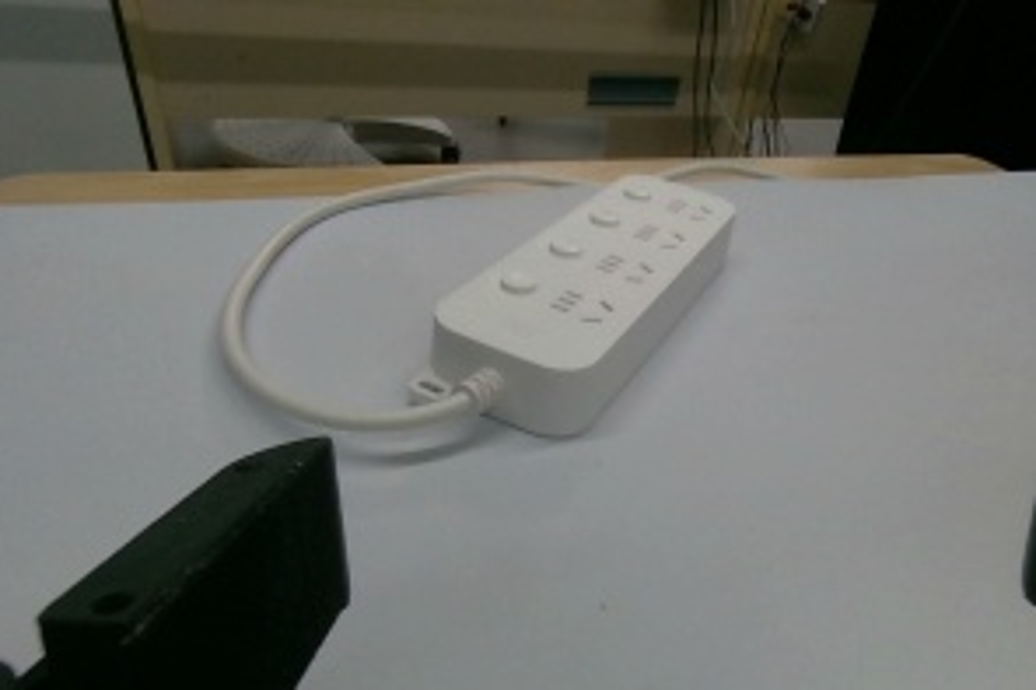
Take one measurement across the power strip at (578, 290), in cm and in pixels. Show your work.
True span: about 7.4 cm
Edge pixels: (523, 245), (653, 352)
Span in the image = sqrt((653 - 523)^2 + (352 - 245)^2) = 168 px
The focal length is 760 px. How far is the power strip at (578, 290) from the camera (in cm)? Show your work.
Depth = focal length * true span / span in the image = 760 * 7.4 / 168 = 33.5 cm
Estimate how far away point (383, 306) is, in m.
0.339
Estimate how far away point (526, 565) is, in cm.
23.3
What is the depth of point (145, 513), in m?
0.227
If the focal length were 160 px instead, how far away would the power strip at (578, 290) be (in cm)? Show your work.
Depth = focal length * true span / span in the image = 160 * 7.4 / 168 = 7.0 cm
